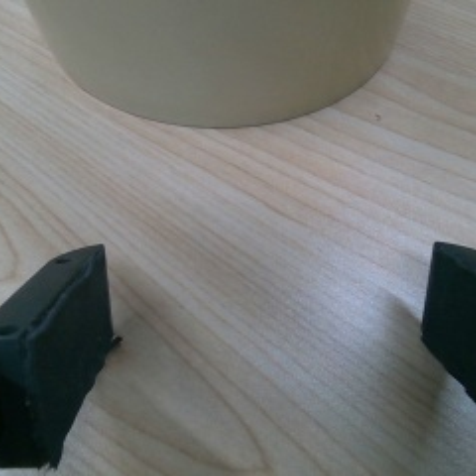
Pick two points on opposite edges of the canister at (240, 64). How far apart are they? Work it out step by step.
Physical size ≈ 10.6 cm
Opposite edges: (60, 64), (381, 64)
Apparent size = 381 - 60 = 321 px
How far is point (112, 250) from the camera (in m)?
0.115
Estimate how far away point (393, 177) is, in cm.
12.7
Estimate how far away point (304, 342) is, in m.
0.103
